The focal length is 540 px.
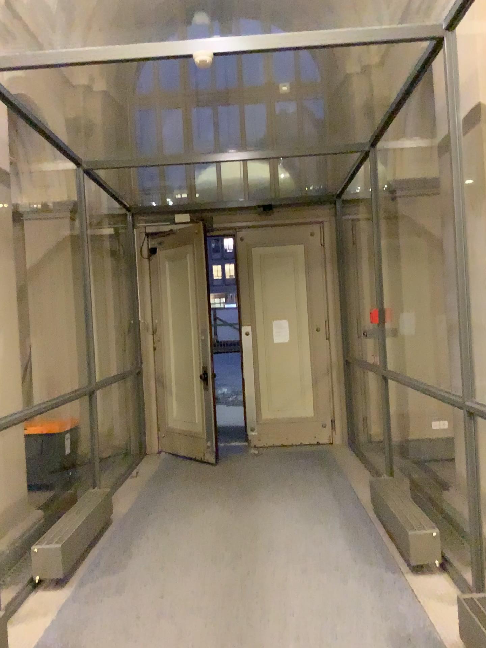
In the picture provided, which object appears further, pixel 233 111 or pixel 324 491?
pixel 324 491

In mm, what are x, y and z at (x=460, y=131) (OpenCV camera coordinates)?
(1231, -1043, 3027)

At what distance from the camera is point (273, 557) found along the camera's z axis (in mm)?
3621

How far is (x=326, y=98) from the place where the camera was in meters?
4.01

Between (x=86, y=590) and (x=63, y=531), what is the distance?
48 cm

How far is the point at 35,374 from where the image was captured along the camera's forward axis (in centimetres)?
464

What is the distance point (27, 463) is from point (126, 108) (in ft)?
10.3

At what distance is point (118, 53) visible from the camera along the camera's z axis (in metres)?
3.04

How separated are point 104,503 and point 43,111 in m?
2.98

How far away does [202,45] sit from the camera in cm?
301

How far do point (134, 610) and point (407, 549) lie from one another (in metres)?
1.72

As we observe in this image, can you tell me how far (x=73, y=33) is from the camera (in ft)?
9.77

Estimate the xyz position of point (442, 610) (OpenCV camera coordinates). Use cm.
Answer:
(107, 156, 286)

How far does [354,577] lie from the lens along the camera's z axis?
3.31 m

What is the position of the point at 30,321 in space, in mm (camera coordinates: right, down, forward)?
(-1788, 38, 4547)

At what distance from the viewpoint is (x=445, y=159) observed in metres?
2.99

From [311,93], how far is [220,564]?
132 inches

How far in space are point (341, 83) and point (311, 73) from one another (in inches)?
11.7

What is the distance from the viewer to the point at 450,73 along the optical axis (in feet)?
10.0
